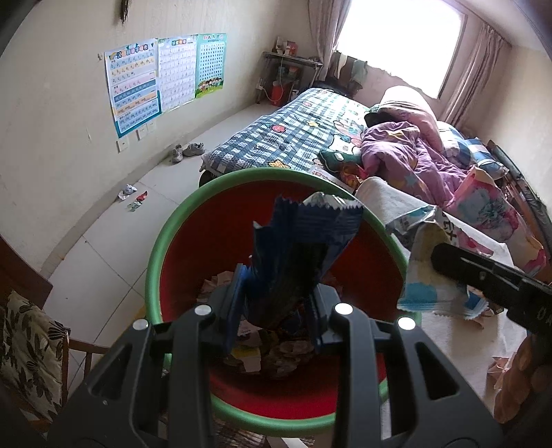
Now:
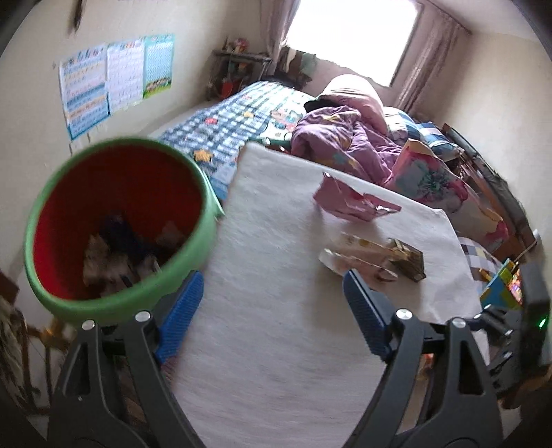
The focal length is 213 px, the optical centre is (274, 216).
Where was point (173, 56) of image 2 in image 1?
[225, 55]
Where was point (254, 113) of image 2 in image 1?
[318, 122]
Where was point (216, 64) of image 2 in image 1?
[266, 67]
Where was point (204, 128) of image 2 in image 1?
[273, 136]
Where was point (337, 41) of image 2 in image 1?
[387, 49]
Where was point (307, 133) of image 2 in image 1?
[383, 153]
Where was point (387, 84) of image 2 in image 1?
[435, 96]
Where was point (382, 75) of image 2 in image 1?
[430, 86]
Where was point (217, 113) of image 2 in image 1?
[283, 120]
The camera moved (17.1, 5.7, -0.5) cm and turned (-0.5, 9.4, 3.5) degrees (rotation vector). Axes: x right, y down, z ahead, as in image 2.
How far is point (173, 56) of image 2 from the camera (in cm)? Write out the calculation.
In image 1: (225, 55)
Lens distortion: too large to triangulate
Depth: about 139.8 cm
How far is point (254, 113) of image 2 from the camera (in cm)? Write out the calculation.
In image 1: (318, 122)
Lens distortion: too large to triangulate
Depth: about 129.3 cm
